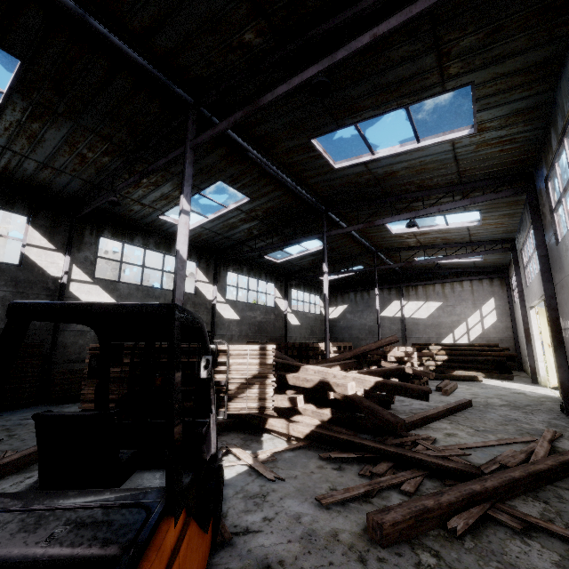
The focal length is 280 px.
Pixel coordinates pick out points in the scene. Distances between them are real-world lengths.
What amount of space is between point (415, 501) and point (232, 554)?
2.19 metres

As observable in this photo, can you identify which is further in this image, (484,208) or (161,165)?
(484,208)

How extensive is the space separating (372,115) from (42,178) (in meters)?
11.8

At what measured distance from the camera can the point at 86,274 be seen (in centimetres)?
1250

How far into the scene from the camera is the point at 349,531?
128 inches

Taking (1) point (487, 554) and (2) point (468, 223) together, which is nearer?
(1) point (487, 554)

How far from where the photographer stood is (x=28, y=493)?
1.65 metres

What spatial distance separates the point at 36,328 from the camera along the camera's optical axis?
10891mm

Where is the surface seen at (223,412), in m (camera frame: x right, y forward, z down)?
(-0.82, 3.81, 1.71)

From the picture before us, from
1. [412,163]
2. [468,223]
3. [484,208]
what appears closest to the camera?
[412,163]

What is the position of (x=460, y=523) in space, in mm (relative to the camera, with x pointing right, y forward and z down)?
(2034, 3295, 2765)

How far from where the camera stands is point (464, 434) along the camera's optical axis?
6.67 metres

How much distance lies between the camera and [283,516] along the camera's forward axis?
3.50 metres

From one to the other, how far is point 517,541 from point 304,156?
10395 mm

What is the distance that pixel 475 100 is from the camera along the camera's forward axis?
23.2 ft

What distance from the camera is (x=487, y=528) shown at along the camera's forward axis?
3.31 metres

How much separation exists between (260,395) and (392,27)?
6261mm

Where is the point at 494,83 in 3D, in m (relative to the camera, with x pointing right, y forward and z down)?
(4.89, 6.61, -4.68)

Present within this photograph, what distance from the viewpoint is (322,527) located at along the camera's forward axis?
10.8ft

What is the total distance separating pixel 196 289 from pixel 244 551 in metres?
15.3

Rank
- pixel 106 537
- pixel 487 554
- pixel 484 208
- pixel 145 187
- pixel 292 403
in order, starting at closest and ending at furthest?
pixel 106 537, pixel 487 554, pixel 292 403, pixel 145 187, pixel 484 208

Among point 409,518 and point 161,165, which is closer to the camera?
point 409,518

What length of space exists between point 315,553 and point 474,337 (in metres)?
25.2
